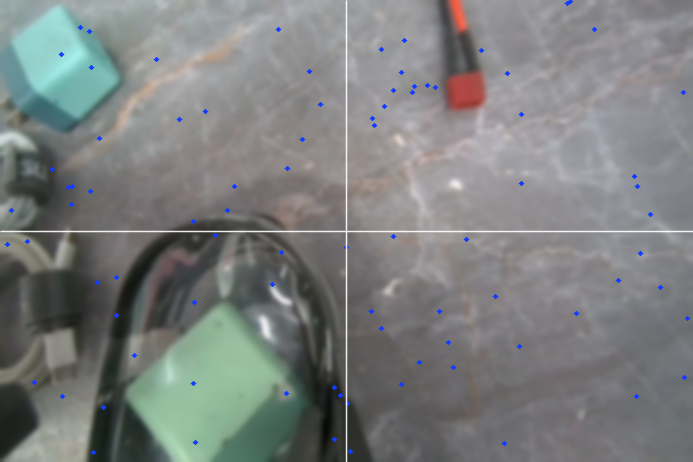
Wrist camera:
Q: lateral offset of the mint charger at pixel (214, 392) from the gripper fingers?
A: 0.033 metres left
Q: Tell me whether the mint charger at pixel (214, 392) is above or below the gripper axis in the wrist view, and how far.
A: 0.013 metres up
